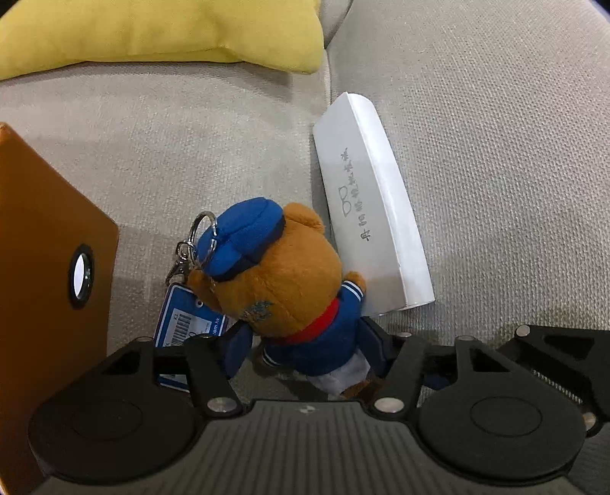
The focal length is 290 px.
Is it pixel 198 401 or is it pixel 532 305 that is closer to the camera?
pixel 198 401

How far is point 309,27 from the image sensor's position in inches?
5.22

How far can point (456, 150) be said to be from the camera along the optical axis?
10.8 cm

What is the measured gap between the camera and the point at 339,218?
0.154 m

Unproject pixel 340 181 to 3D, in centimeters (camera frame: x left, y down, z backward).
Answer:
(-1.8, -3.9, -15.2)

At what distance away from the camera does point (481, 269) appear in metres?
0.099

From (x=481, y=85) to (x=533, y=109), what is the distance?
0.028 metres

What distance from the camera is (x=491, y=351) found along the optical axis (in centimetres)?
7.5

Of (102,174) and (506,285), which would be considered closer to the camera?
(506,285)

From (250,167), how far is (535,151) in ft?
0.467

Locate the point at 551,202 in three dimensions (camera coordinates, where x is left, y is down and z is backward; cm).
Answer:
(-9.0, -1.8, -7.6)

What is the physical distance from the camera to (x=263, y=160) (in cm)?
16.0

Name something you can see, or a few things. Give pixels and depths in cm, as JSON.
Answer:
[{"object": "long white box", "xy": [374, 228], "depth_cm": 13.2}, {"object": "beige sofa seat", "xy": [183, 152], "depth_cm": 14.0}]

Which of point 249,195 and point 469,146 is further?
point 249,195

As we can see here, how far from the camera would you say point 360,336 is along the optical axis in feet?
0.381

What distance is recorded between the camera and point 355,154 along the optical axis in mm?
141

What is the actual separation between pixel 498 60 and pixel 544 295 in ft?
0.335

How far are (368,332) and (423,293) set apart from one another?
0.031 meters
